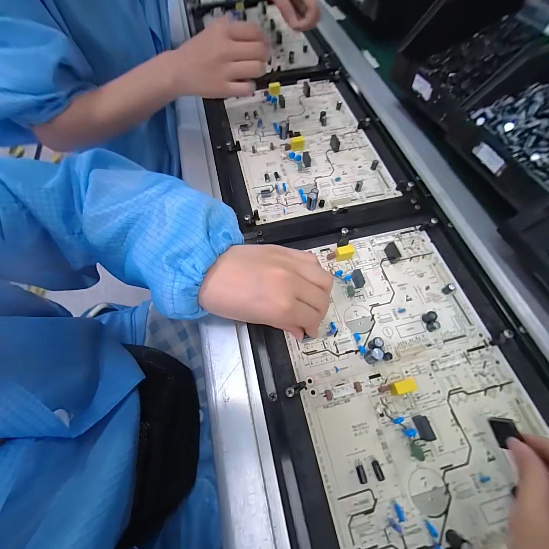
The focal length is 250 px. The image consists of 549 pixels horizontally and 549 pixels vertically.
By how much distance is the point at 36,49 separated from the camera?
0.299m

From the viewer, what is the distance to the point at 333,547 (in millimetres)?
190

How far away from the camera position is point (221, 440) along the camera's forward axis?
213mm

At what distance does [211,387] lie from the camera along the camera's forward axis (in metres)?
0.232

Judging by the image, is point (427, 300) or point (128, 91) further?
point (128, 91)

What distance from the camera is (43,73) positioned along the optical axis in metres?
0.311

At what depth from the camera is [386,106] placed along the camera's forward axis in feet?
1.381

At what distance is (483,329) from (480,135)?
215 millimetres

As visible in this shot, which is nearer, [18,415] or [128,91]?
[18,415]

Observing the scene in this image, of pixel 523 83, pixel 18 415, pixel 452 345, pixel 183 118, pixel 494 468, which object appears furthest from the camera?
pixel 183 118

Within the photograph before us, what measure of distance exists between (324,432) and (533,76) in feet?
1.438

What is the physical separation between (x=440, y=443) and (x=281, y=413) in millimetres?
137

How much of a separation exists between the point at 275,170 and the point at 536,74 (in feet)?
1.015

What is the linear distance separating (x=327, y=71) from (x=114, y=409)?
60.4 centimetres

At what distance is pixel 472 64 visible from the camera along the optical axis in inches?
14.23

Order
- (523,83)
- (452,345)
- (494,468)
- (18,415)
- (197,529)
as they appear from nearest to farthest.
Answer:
(18,415) < (494,468) < (452,345) < (523,83) < (197,529)

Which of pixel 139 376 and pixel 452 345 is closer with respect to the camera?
pixel 452 345

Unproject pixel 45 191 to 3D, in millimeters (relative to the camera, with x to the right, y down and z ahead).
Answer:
(-209, -76, 232)

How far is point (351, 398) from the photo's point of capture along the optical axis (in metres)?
0.234

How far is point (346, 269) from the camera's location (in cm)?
29.5

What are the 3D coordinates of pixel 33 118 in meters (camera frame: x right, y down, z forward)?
(-0.327, -0.212, 0.346)

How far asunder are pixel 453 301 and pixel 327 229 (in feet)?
0.513

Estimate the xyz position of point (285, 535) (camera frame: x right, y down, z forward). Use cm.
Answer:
(0.8, 19.7, 19.2)
